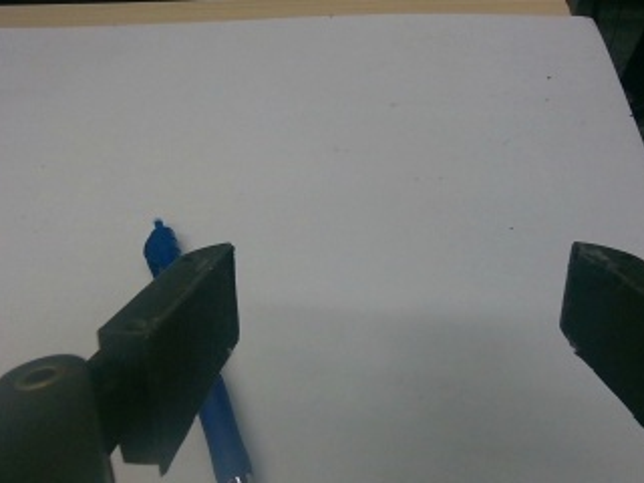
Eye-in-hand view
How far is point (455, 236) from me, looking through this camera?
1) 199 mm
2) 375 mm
1)
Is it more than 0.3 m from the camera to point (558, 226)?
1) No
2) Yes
1)
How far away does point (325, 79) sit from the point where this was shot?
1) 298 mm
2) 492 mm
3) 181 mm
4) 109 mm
1)
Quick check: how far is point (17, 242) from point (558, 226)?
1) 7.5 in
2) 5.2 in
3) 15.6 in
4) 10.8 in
4)
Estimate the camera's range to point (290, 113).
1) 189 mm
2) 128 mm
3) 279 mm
3)
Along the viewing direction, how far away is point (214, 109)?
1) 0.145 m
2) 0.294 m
2)
